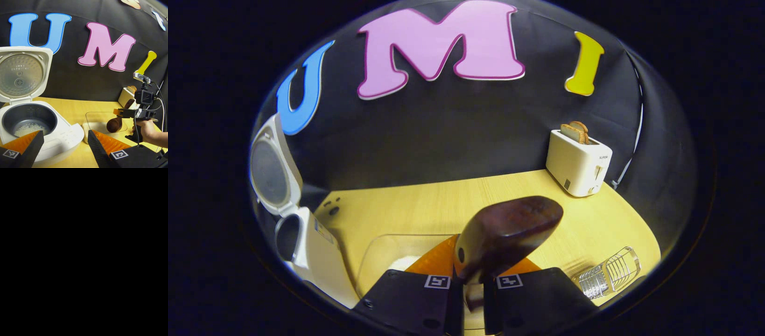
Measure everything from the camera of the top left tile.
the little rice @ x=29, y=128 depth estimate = 31.6 centimetres.
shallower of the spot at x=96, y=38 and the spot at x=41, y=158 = The spot at x=41, y=158.
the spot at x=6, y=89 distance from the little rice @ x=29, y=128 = 21.0 centimetres.
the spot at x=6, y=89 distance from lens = 26.6 centimetres.
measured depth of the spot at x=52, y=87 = 60.6 centimetres.
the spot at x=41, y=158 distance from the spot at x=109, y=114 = 44.2 centimetres.
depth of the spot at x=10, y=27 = 30.2 centimetres.
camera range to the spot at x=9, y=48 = 20.4 centimetres.
